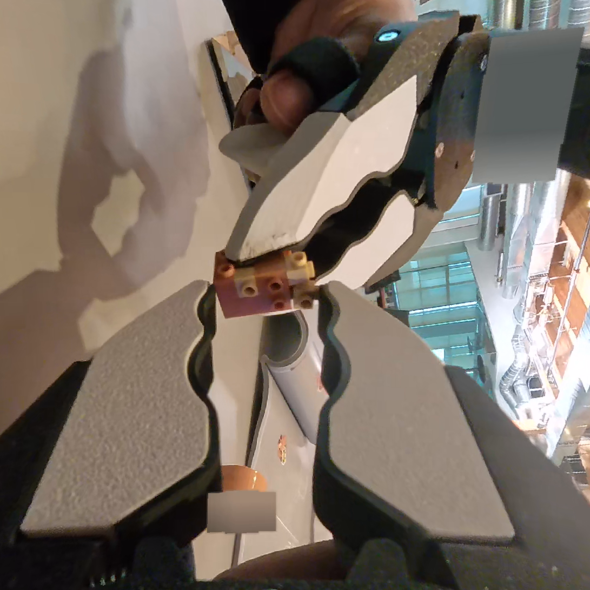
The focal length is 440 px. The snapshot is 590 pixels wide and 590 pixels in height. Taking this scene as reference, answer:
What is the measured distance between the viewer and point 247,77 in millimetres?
397

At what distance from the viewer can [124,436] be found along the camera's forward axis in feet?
0.239

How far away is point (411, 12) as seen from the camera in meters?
0.218

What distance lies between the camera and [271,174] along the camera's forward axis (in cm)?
13.9

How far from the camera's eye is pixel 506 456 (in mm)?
76

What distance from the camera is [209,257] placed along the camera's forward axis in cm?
27.7

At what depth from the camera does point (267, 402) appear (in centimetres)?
30.8

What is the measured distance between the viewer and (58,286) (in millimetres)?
147

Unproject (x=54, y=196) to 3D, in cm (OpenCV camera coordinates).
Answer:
(-8.8, -3.5, 15.3)

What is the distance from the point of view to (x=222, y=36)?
0.373 meters

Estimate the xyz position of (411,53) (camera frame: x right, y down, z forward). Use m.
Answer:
(0.038, -0.082, 0.157)
